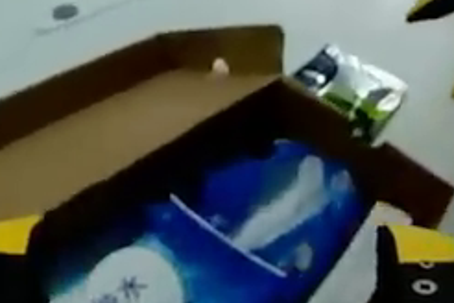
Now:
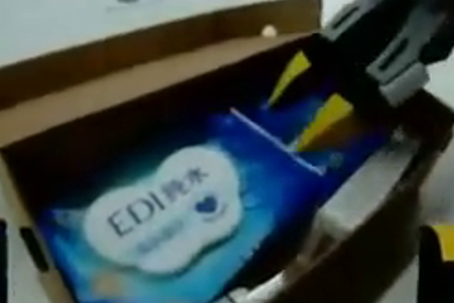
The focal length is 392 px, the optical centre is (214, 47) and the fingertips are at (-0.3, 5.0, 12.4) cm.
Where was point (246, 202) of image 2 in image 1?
out of view
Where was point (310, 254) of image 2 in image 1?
out of view
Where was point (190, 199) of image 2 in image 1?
out of view
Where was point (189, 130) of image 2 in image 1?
[123, 226]
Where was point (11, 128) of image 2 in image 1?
out of view
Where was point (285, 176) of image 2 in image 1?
[238, 282]
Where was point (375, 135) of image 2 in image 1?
[349, 221]
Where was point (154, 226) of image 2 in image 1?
out of view
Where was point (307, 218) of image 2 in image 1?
out of view
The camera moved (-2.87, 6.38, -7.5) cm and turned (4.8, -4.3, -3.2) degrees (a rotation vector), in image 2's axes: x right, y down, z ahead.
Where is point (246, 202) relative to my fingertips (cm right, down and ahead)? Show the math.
Same point in image 1: out of view, so can't triangulate
Depth by eye ≈ 24.4 cm
Right of the camera ≈ 2.1 cm
Down from the camera ≈ 10.2 cm
Offset = (right, down, depth) - fingertips = (2.1, 10.2, 24.4) - (-0.3, 5.0, 12.4) = (2.4, 5.2, 12.0) cm
Is that point where the fingertips would close? no
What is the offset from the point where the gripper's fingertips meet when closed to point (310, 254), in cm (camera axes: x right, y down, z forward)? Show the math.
Same point in image 1: out of view, so can't triangulate
Depth by eye ≈ 22.9 cm
Right of the camera ≈ 6.4 cm
Down from the camera ≈ 13.7 cm
Offset = (right, down, depth) - fingertips = (6.4, 13.7, 22.9) - (-0.3, 5.0, 12.4) = (6.7, 8.7, 10.5) cm
Is that point where the fingertips would close? no
